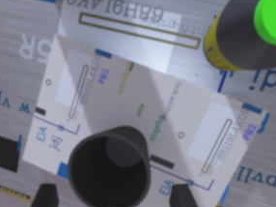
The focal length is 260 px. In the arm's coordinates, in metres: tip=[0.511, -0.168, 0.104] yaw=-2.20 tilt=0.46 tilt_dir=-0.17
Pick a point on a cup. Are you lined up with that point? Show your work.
Cup: at (111, 170)
Where the gripper would land: (137, 144)
Error right in the image ≈ -0.030 m
Error up in the image ≈ -0.038 m
Image right, in the arm's axes = (cos(yaw), sin(yaw)) = (cos(-2.20), sin(-2.20)) = (-0.589, -0.808)
Image up, in the arm's axes = (-sin(yaw), cos(yaw)) = (0.808, -0.589)
Move = error right × image right + error up × image up = -0.030 × (-0.589, -0.808) + (-0.038) × (0.808, -0.589) = (-0.013, 0.047) m
Target = tip + move = (0.511, -0.168) + (-0.013, 0.047) = (0.498, -0.121) m
Length of the move = √((-0.013)² + 0.047²) = 0.049 m
Lined up (within 0.02 m)? 0.049 ≥ 0.02, so no
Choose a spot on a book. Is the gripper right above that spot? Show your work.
Book: at (151, 105)
Where the gripper would land: (137, 144)
Error right in the image ≈ 0.006 m
Error up in the image ≈ 0.027 m
Image right, in the arm's axes = (cos(yaw), sin(yaw)) = (cos(-2.20), sin(-2.20)) = (-0.589, -0.808)
Image up, in the arm's axes = (-sin(yaw), cos(yaw)) = (0.808, -0.589)
Move = error right × image right + error up × image up = 0.006 × (-0.589, -0.808) + 0.027 × (0.808, -0.589) = (0.018, -0.021) m
Target = tip + move = (0.511, -0.168) + (0.018, -0.021) = (0.529, -0.189) m
Length of the move = √(0.018² + (-0.021)²) = 0.028 m
Lined up (within 0.02 m)? 0.028 ≥ 0.02, so no
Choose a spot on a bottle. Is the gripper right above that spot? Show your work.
Bottle: at (274, 20)
Where the gripper would land: (137, 144)
Error right in the image ≈ 0.071 m
Error up in the image ≈ 0.081 m
Image right, in the arm's axes = (cos(yaw), sin(yaw)) = (cos(-2.20), sin(-2.20)) = (-0.589, -0.808)
Image up, in the arm's axes = (-sin(yaw), cos(yaw)) = (0.808, -0.589)
Move = error right × image right + error up × image up = 0.071 × (-0.589, -0.808) + 0.081 × (0.808, -0.589) = (0.024, -0.105) m
Target = tip + move = (0.511, -0.168) + (0.024, -0.105) = (0.535, -0.273) m
Length of the move = √(0.024² + (-0.105)²) = 0.108 m
Lined up (within 0.02 m)? 0.108 ≥ 0.02, so no
